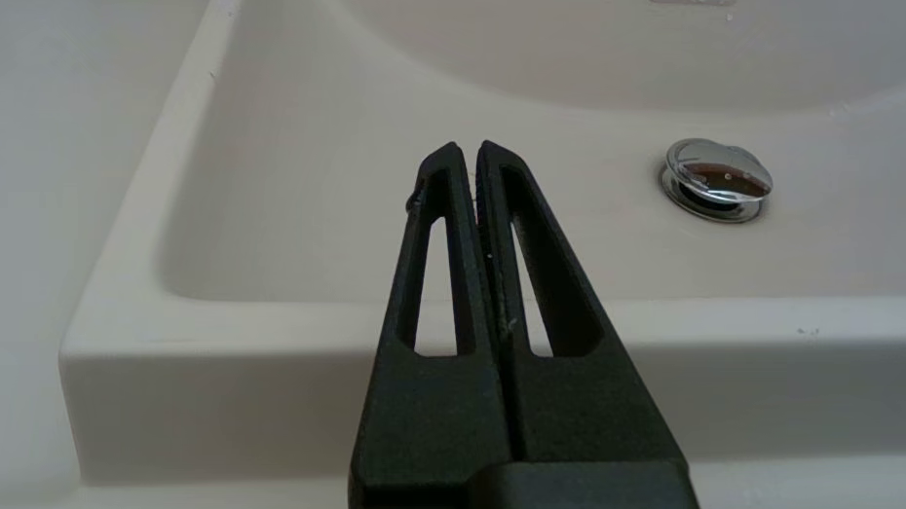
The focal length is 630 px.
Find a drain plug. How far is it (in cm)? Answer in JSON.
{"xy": [713, 178], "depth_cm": 39.1}
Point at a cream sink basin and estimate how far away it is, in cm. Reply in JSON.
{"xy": [415, 25], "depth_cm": 42.3}
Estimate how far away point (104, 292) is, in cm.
14.1
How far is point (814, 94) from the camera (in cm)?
46.0
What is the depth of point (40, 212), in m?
0.253
